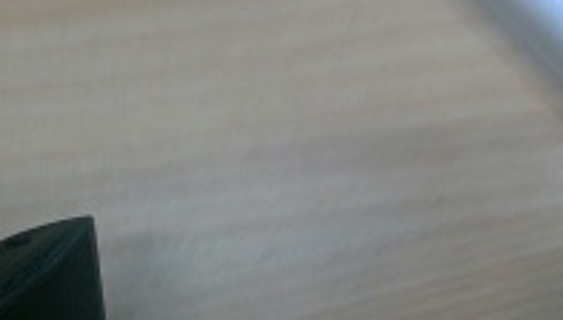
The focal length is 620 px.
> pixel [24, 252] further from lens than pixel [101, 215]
no
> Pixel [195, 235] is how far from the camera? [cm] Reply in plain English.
Pixel [195, 235] has a depth from the camera of 11.8 centimeters.
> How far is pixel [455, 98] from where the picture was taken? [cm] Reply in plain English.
The distance from the camera to pixel [455, 98] is 12.7 centimeters.
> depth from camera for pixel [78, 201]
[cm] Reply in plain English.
In camera coordinates, pixel [78, 201] has a depth of 12.4 centimeters.
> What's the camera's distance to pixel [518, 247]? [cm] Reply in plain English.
The distance between the lens and pixel [518, 247] is 11.1 centimeters.
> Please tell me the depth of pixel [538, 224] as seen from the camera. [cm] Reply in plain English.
Pixel [538, 224] is at a depth of 11.2 centimeters.
